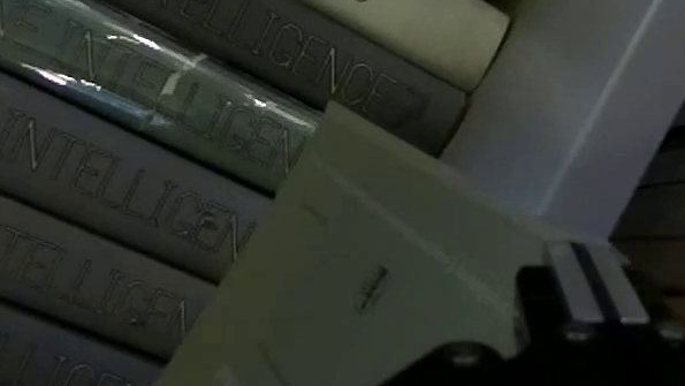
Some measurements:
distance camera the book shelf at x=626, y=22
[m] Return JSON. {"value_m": 0.237}
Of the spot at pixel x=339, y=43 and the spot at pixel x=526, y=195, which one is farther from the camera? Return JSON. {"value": "spot at pixel x=339, y=43"}
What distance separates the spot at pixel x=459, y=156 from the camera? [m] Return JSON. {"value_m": 0.326}
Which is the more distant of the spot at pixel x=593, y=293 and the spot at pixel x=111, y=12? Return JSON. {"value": "spot at pixel x=111, y=12"}
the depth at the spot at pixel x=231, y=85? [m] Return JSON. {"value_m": 0.335}
